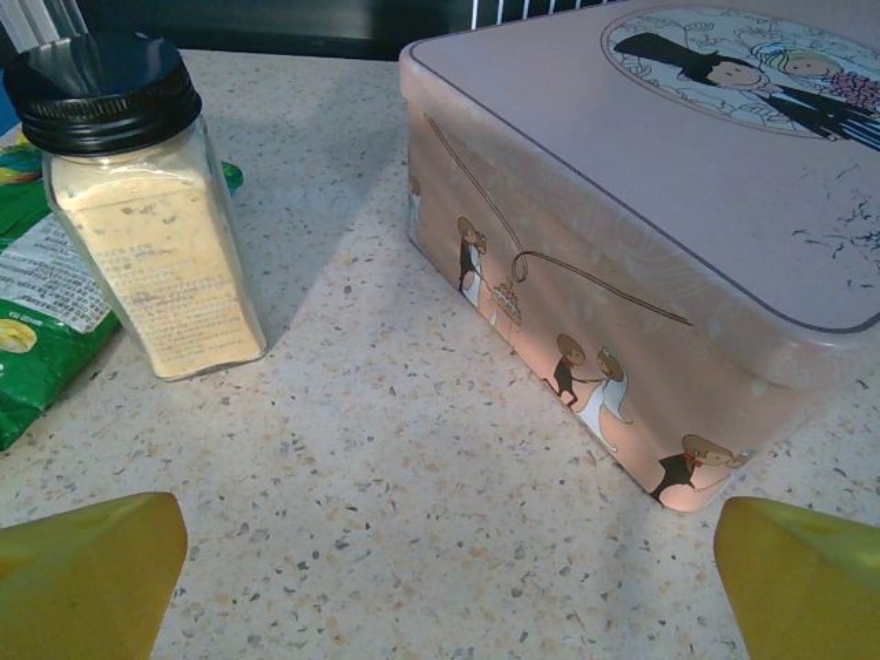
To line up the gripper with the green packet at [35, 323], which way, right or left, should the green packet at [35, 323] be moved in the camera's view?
right
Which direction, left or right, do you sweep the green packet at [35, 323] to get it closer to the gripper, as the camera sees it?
right
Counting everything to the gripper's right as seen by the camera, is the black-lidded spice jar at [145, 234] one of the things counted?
no
